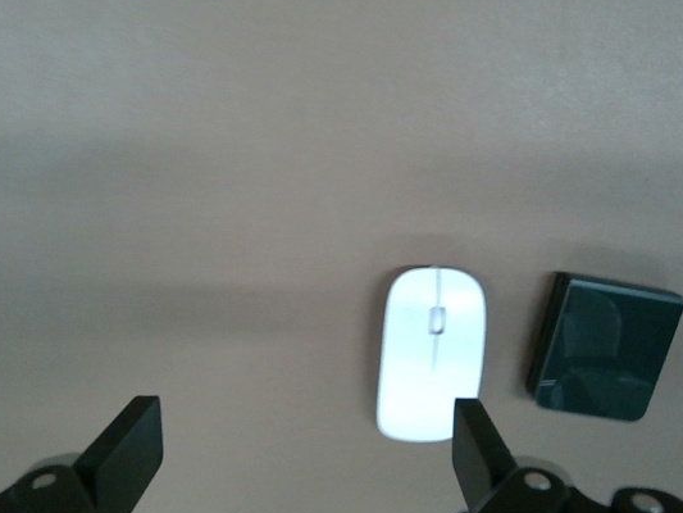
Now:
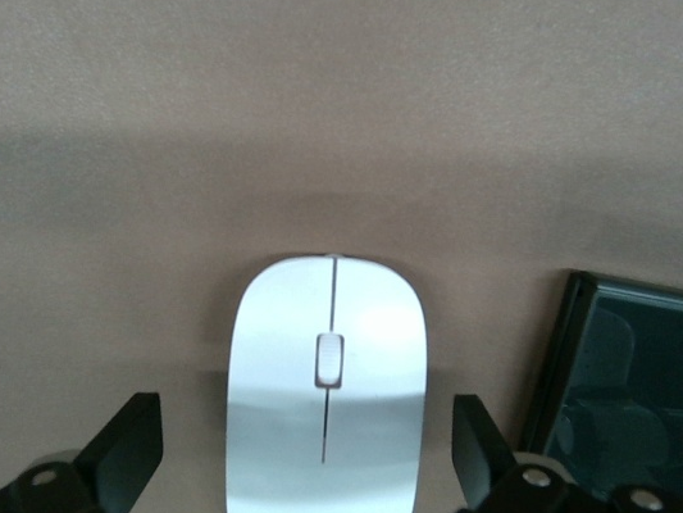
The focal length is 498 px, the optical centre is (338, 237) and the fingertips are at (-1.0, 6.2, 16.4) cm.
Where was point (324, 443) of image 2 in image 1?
[433, 362]
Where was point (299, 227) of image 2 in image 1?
[414, 251]
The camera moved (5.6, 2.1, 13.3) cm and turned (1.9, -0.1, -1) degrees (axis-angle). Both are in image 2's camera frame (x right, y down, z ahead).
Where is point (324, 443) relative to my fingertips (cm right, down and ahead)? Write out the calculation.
Match in image 1: (433, 362)
Lens distortion: small
With the camera's turn undone = (433, 362) rotated by (-1.9, 0.1, 1) degrees = (432, 381)
Disparity in x = 432 - 324 = 108 px
Pixels from centre = 432 - 338 = 94 px
Depth = (focal length · move right - pixels from centre · move ahead) / disparity = (498 · 5.6 - 94 · 13.3) / 108 = (2788.8 - 1250.2) / 108 = 1538.6 / 108 = 14.2 cm
Right of the camera = (x - centre x) · depth / focal length = (324 - 338) · 14.2 / 498 = -0.4 cm
Down from the camera = (y - centre y) · depth / focal length = (443 - 237) · 14.2 / 498 = 5.9 cm
From the fingertips = (right, down, depth) - fingertips = (-0.4, 5.9, 14.2) - (-1.0, 6.2, 16.4) = (0.6, -0.3, -2.2) cm
Between the fingers? yes
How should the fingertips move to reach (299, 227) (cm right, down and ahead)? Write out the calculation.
Match in image 1: (414, 251)
Lens distortion: small
With the camera's turn undone = (414, 251) rotated by (-1.9, 0.1, 1) degrees = (415, 269)
Disparity in x = 415 - 299 = 116 px
Pixels from centre = 415 - 338 = 77 px
Depth = (focal length · move right - pixels from centre · move ahead) / disparity = (498 · 5.6 - 77 · 13.3) / 116 = (2788.8 - 1024.1) / 116 = 1764.7 / 116 = 15.2 cm
Right of the camera = (x - centre x) · depth / focal length = (299 - 338) · 15.2 / 498 = -1.2 cm
Down from the camera = (y - centre y) · depth / focal length = (227 - 237) · 15.2 / 498 = -0.3 cm
From the fingertips = (right, down, depth) - fingertips = (-1.2, -0.3, 15.2) - (-1.0, 6.2, 16.4) = (-0.2, -6.5, -1.2) cm
Between the fingers? no
